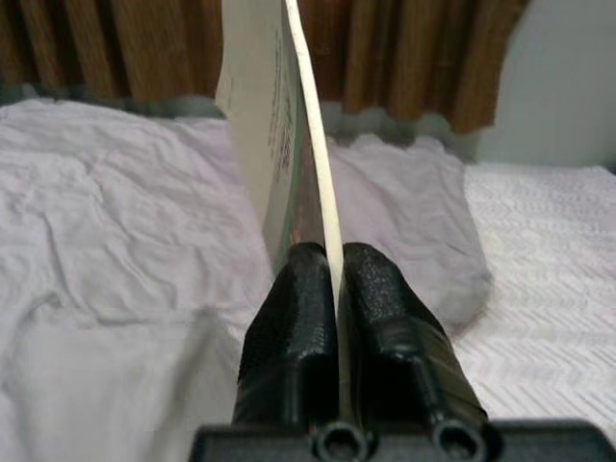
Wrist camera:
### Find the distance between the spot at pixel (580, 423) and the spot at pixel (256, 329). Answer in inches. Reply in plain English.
A string stretched from the spot at pixel (580, 423) to the spot at pixel (256, 329) would measure 2.0 inches.

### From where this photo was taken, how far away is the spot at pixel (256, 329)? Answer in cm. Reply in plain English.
The camera is separated from the spot at pixel (256, 329) by 7.2 centimeters.

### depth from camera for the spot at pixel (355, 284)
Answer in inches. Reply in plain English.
Along the camera's viewing axis, the spot at pixel (355, 284) is 3.0 inches out.

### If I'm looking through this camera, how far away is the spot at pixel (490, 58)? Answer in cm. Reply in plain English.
The depth of the spot at pixel (490, 58) is 83.6 centimeters.

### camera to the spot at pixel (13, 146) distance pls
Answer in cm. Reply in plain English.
From the lens, the spot at pixel (13, 146) is about 87.4 centimeters away.

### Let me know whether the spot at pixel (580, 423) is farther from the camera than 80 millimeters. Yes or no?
no

